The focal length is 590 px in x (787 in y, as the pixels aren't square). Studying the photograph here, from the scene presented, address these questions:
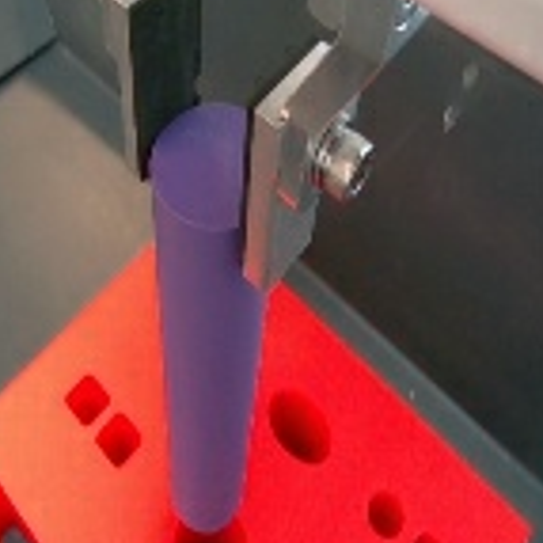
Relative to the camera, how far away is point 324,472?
0.30 meters

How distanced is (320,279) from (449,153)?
0.12m

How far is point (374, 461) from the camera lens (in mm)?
308

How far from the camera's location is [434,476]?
0.31 metres

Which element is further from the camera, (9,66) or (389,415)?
(9,66)

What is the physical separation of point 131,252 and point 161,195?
0.918 feet

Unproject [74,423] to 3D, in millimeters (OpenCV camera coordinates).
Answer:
(-101, 58, 291)

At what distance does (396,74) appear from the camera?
320 mm

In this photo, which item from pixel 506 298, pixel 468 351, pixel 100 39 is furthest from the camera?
pixel 100 39

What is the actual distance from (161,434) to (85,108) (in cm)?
25.7

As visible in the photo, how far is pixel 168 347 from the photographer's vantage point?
0.576ft

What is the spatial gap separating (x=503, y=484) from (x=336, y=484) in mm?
127

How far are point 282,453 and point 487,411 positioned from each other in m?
0.14

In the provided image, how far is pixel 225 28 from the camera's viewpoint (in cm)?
38.7

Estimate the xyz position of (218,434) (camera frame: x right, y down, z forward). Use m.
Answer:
(-0.018, 0.042, 0.200)

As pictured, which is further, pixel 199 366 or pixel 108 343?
pixel 108 343

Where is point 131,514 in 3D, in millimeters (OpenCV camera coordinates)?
(-67, 88, 274)

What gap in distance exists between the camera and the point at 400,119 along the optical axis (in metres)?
0.33

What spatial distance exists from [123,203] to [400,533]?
258 millimetres

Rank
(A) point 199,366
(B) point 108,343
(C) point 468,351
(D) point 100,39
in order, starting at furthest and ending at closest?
(D) point 100,39 > (C) point 468,351 > (B) point 108,343 > (A) point 199,366

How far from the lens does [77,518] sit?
0.882 feet

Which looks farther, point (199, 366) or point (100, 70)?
point (100, 70)

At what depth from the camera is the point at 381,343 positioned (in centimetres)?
40.4
